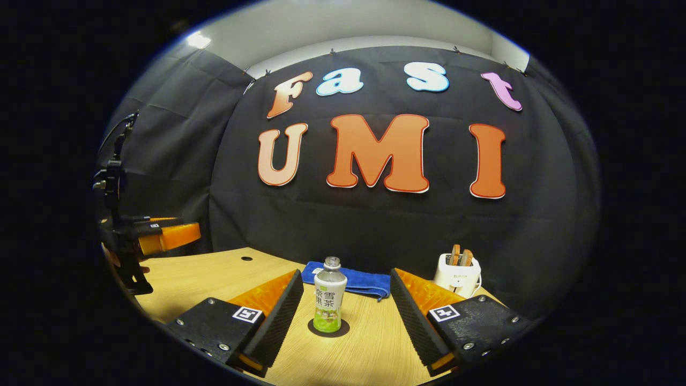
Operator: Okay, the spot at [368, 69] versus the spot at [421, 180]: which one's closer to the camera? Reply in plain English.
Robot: The spot at [421, 180], I think.
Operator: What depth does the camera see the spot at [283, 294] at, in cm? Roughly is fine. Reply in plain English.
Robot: I'd say 10 cm.
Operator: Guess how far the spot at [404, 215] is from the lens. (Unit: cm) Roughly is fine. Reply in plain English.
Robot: Estimated at 55 cm.
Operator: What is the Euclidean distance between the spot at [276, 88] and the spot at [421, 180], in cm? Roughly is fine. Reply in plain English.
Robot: Around 114 cm.
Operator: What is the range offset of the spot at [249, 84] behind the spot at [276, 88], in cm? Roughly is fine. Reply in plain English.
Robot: The gap is 23 cm.
